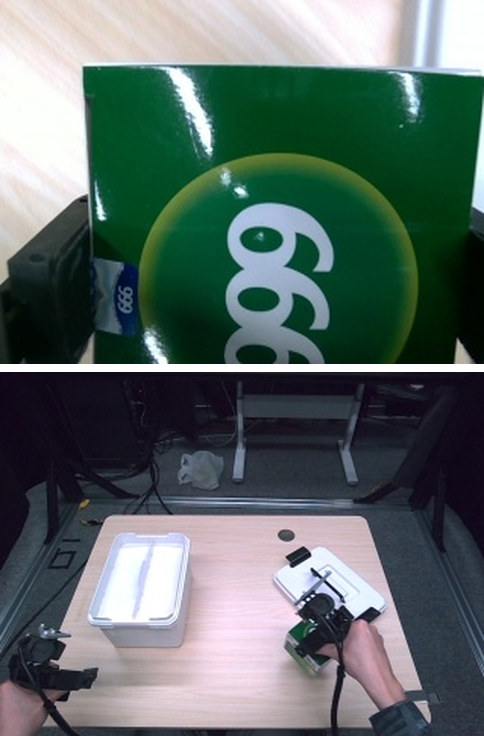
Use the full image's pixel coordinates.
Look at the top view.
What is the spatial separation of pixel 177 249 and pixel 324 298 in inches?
1.10

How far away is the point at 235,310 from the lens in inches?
2.62

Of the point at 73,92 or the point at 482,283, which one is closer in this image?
the point at 482,283

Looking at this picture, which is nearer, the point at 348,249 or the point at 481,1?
the point at 348,249

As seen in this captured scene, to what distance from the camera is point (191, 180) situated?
64 mm

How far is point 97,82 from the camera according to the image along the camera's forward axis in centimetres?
6.1

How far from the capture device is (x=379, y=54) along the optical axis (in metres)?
0.196

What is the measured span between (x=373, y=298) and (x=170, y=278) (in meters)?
0.037

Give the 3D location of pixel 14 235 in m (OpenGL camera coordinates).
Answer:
(-0.122, -0.029, -0.194)

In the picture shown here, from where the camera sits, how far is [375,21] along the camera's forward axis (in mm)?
195

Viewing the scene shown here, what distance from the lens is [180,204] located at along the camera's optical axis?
0.211 feet

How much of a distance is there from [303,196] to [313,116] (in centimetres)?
1.4

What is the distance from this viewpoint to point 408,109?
62 mm

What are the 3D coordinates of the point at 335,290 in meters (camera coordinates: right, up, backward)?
(0.017, -0.019, -0.066)

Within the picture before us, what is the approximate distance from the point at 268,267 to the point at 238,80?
1.28 inches

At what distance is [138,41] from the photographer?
0.191m
